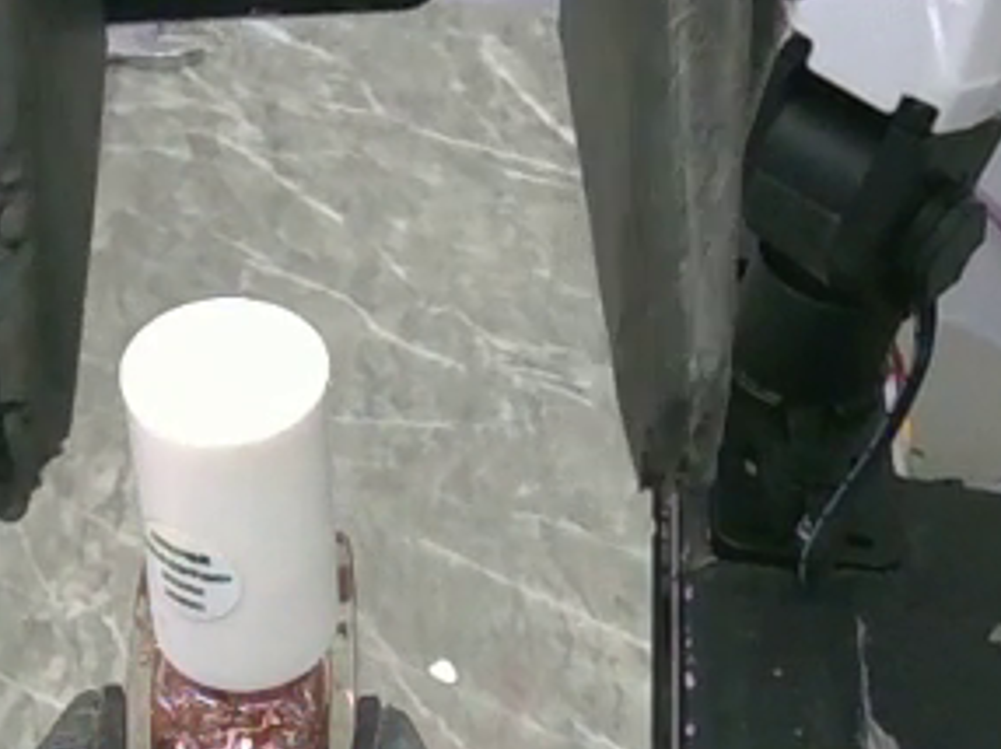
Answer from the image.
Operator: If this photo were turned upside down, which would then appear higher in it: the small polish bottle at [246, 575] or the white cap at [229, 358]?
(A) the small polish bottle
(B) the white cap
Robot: A
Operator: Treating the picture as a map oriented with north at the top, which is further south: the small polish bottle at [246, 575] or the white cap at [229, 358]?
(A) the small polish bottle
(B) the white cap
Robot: A
